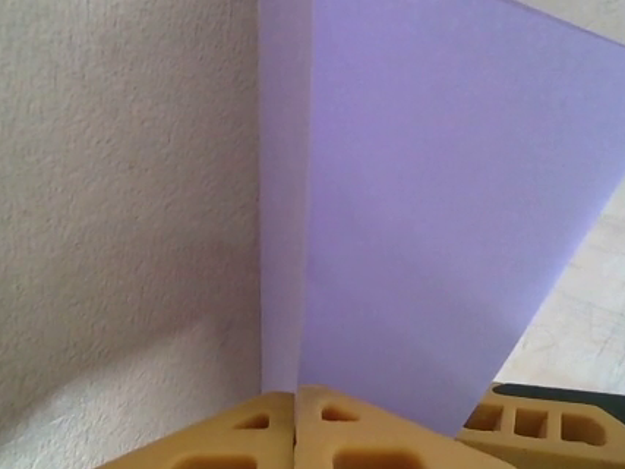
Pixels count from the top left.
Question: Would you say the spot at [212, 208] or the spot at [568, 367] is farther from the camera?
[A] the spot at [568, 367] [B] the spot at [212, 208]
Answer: [A] the spot at [568, 367]

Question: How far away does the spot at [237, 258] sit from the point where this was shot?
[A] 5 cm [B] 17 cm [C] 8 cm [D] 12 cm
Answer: [D] 12 cm

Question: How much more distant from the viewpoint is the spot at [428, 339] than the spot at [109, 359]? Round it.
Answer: 2 cm.

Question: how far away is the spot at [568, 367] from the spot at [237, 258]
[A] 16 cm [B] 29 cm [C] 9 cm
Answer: [B] 29 cm

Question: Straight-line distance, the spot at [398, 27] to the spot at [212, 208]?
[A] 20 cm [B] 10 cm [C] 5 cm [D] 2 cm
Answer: [C] 5 cm

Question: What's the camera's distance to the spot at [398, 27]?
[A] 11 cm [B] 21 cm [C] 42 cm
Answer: [A] 11 cm

